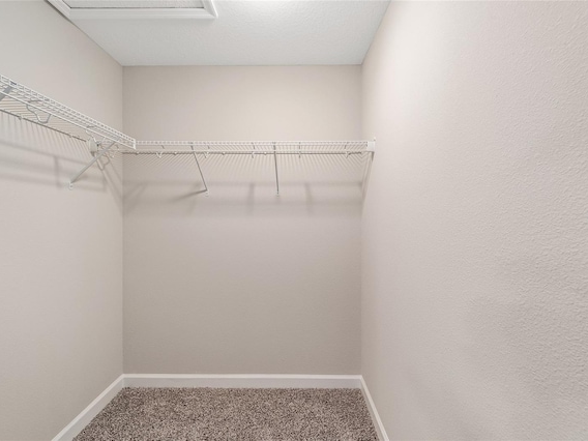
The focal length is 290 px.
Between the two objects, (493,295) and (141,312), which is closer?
(493,295)

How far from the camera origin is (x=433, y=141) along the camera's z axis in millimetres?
1076

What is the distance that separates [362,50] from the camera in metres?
2.03

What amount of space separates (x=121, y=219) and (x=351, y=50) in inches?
82.1

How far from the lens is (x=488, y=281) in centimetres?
78

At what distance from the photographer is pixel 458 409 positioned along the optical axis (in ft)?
2.99

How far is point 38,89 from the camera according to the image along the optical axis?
4.91 feet

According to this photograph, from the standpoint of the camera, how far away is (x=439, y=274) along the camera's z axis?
3.42ft

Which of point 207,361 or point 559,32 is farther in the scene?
point 207,361

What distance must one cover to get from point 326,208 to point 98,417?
209 cm

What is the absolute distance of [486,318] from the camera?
0.79m

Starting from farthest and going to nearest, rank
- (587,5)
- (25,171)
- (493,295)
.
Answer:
(25,171)
(493,295)
(587,5)

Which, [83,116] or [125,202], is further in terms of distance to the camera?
[125,202]

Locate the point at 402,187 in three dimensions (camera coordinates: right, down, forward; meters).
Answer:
(0.52, -0.16, 1.39)

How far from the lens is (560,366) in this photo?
57 cm

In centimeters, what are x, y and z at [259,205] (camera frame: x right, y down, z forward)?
(-27, -12, 225)

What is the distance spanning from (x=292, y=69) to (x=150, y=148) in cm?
124

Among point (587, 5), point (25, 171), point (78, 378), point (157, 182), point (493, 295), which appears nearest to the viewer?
point (587, 5)

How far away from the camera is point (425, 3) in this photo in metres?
1.12

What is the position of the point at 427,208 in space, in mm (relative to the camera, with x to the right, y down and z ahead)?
(515, -46, 1133)

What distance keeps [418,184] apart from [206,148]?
1.61 meters

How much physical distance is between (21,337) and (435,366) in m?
1.86

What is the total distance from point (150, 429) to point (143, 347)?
2.01ft
